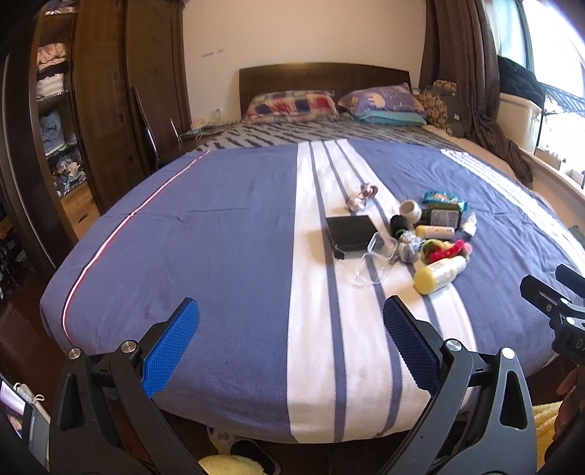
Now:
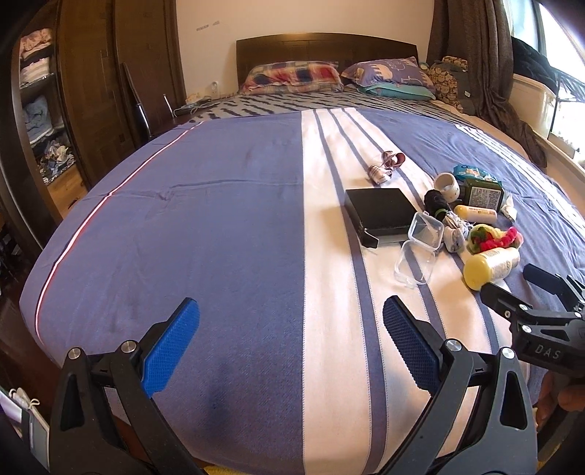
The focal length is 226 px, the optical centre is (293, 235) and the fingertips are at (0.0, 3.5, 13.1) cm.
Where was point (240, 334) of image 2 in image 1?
[235, 333]
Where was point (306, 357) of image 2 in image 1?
[290, 349]
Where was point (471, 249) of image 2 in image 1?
[422, 259]
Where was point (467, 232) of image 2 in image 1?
[419, 246]
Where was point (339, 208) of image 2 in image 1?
[320, 231]
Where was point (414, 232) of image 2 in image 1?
[373, 247]
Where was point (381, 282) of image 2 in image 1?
[346, 283]
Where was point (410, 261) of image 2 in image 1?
[369, 267]
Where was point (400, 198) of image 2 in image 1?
[367, 222]
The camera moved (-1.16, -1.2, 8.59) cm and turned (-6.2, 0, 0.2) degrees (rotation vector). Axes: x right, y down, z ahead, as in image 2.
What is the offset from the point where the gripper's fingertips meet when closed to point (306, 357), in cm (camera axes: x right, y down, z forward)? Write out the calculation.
Match in image 1: (290, 349)
Lens distortion: too large to triangulate
Estimated depth ≈ 13.6 cm
Right of the camera ≈ 0.9 cm
Down from the camera ≈ 8.2 cm
Offset = (right, down, depth) - fingertips = (0.9, 8.2, 13.6) - (0.0, 3.5, 13.1) = (0.9, 4.7, 0.5) cm
Between the fingers? no
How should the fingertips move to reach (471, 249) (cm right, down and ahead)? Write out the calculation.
Match in image 1: (422, 259)
Lens distortion: too large to triangulate
Estimated depth ≈ 18.3 cm
Right of the camera ≈ 18.7 cm
Down from the camera ≈ 1.4 cm
Offset = (right, down, depth) - fingertips = (18.7, 1.4, 18.3) - (0.0, 3.5, 13.1) = (18.7, -2.1, 5.2) cm
Between the fingers? no
